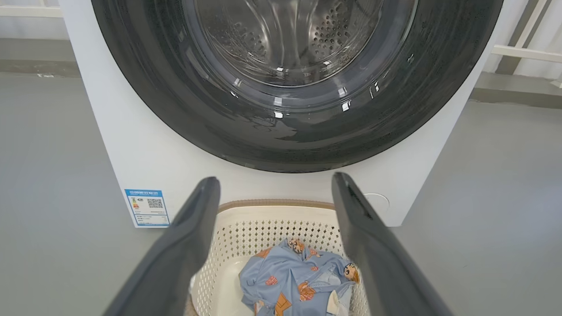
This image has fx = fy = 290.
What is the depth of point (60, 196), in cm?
62.9
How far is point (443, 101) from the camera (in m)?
0.393
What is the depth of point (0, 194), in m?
0.615
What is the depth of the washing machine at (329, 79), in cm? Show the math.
Physical span ~ 57.3 cm
Edges: (83, 79), (476, 79)
Span in pixels = 476 - 83 = 393 px
Depth = focal length * physical span / span in pixels = 290 * 57.3 / 393 = 42.3 cm
